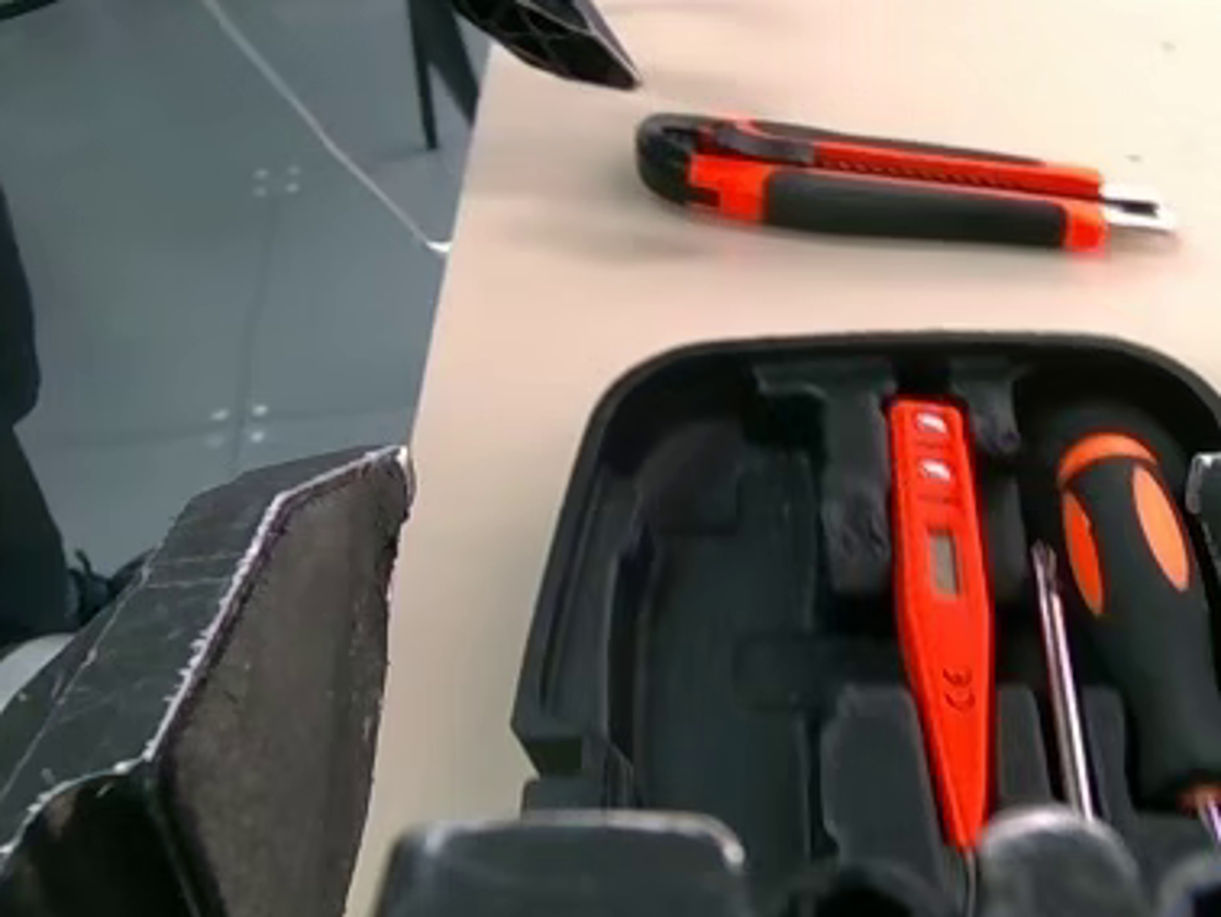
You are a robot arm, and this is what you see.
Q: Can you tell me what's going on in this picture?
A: A utility knife lies on a pale tabletop beside a black molded tool case holding a red-orange tester and a screwdriver, with dark gripper parts around the edges.
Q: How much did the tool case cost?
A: Can't tell from the photo.
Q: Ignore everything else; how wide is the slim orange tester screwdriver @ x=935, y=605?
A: Approximately 1.8 centimeters.
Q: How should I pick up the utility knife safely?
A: By its handle, away from the blade end.
